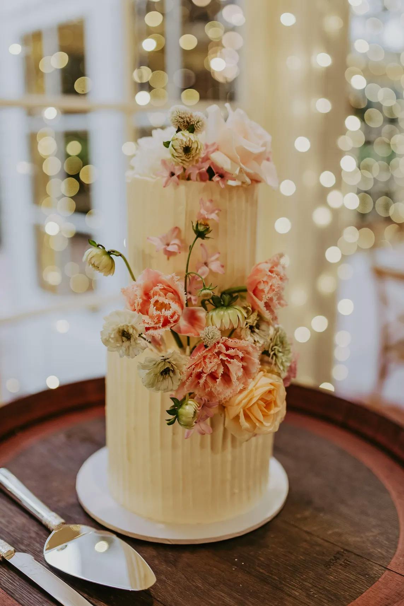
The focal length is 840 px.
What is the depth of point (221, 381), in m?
0.852
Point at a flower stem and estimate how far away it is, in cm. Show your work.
Pixel: (186, 278)
Endpoints: (187, 347), (197, 234)
Apparent size = sqrt((197 - 187)^2 + (347 - 234)^2) = 113 px
True size ≈ 12.2 cm
Depth = focal length * true size / apparent size = 840 * 12.2 / 113 = 90.7 cm
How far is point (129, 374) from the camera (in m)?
0.923
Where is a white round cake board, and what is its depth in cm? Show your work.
Pixel: (172, 532)
Endpoints: (79, 502), (275, 514)
Apparent size = sqrt((275 - 79)^2 + (514 - 502)^2) = 196 px
True size ≈ 22.1 cm
Depth = focal length * true size / apparent size = 840 * 22.1 / 196 = 94.7 cm
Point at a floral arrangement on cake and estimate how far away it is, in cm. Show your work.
Pixel: (190, 302)
Endpoints: (195, 113), (209, 431)
Apparent size = sqrt((209 - 195)^2 + (431 - 113)^2) = 318 px
True size ≈ 33.0 cm
Depth = focal length * true size / apparent size = 840 * 33.0 / 318 = 87.2 cm
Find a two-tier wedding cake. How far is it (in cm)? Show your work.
Pixel: (194, 326)
Endpoints: (188, 520), (209, 108)
Apparent size = sqrt((209 - 188)^2 + (520 - 108)^2) = 413 px
True size ≈ 44.0 cm
Depth = focal length * true size / apparent size = 840 * 44.0 / 413 = 89.5 cm
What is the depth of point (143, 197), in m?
0.898
